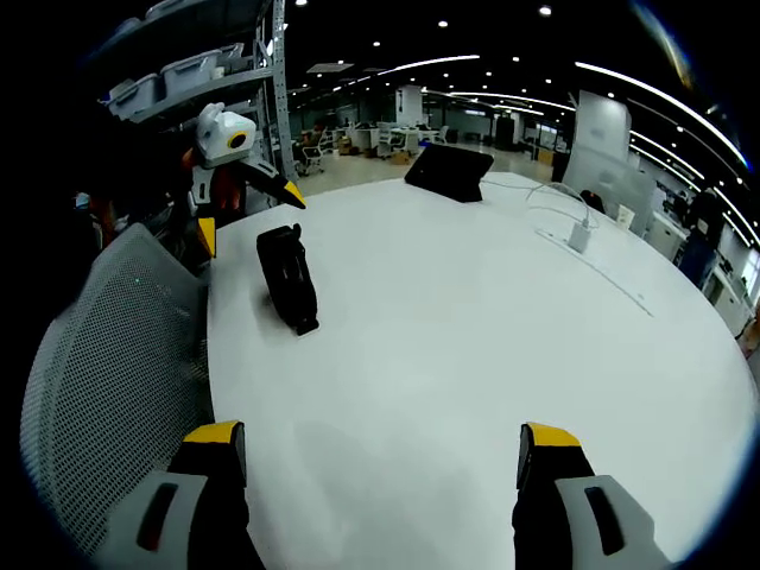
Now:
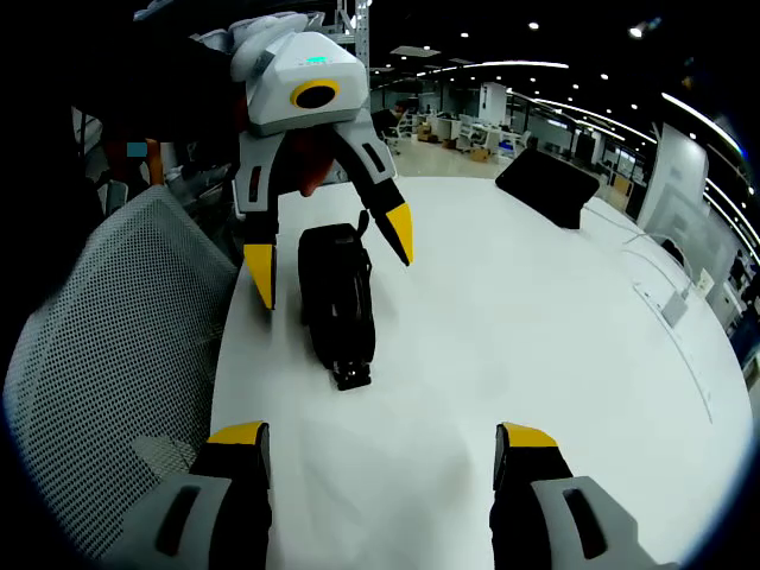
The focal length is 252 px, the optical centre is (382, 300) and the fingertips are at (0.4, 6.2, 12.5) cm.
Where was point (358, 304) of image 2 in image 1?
[300, 272]
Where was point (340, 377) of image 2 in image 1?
[297, 327]
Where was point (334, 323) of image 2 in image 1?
[286, 285]
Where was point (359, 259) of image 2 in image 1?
[296, 247]
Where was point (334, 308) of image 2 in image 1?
[284, 272]
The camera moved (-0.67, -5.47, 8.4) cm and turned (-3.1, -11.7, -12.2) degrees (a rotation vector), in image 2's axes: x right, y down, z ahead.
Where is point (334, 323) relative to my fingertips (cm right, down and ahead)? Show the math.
Same point in image 1: (286, 285)
Lens distortion: small
With the camera's turn undone = (286, 285) rotated by (3.1, 11.7, 12.2) degrees = (347, 259)
Parallax in y = 259 - 323 = -64 px
Pixels from centre = 259 - 300 = -41 px
Depth = (focal length × move down - pixels from centre × move ahead) / parallax = (252 × (-5.47) - (-41) × 8.4) / (-64) = (-1378.44 - (-344.4)) / (-64) = -1034.04 / (-64) = 16.2 cm
Right of the camera = (x - centre x) × depth / focal length = (334 - 382) × 16.2 / 252 = -3.1 cm
Down from the camera = (y - centre y) × depth / focal length = (323 - 300) × 16.2 / 252 = 1.5 cm
Offset = (right, down, depth) - fingertips = (-3.1, 1.5, 16.2) - (0.4, 6.2, 12.5) = (-3.5, -4.7, 3.7) cm
Between the fingers? no
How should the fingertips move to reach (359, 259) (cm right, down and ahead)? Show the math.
Same point in image 1: (296, 247)
Lens distortion: too large to triangulate
Depth ≈ 15.9 cm
Right of the camera = (x - centre x) × depth / focal length = (359 - 382) × 15.9 / 252 = -1.5 cm
Down from the camera = (y - centre y) × depth / focal length = (259 - 300) × 15.9 / 252 = -2.6 cm
Offset = (right, down, depth) - fingertips = (-1.5, -2.6, 15.9) - (0.4, 6.2, 12.5) = (-1.9, -8.8, 3.4) cm
Between the fingers? no
